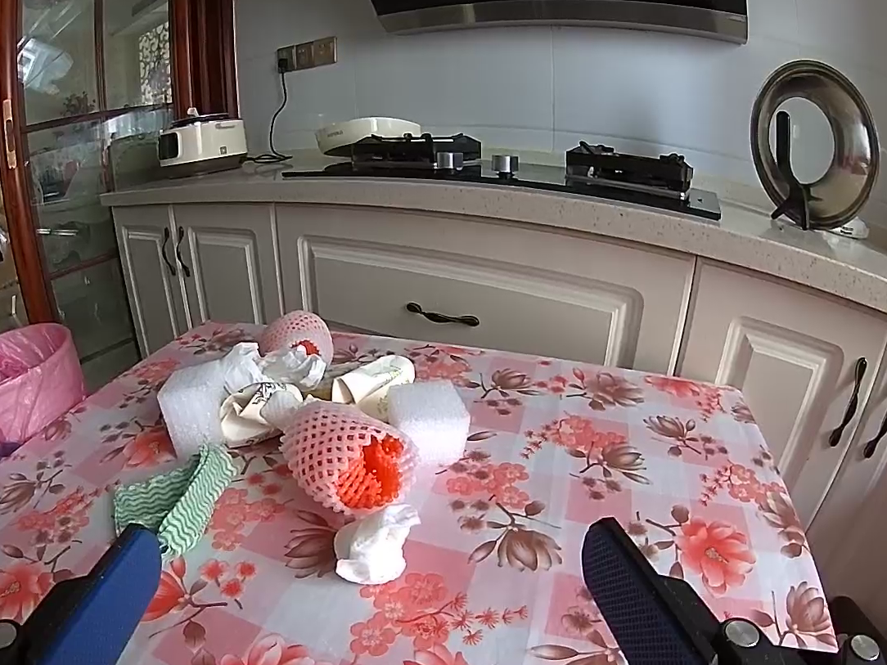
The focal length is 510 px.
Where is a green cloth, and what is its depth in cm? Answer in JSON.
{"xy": [190, 502], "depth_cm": 35.4}
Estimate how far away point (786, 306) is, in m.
0.455
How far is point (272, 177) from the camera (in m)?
0.920
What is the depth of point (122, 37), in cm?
126.9
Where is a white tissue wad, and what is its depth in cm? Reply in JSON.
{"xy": [367, 546], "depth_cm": 31.3}
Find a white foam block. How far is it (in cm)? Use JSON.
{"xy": [431, 413], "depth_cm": 42.7}
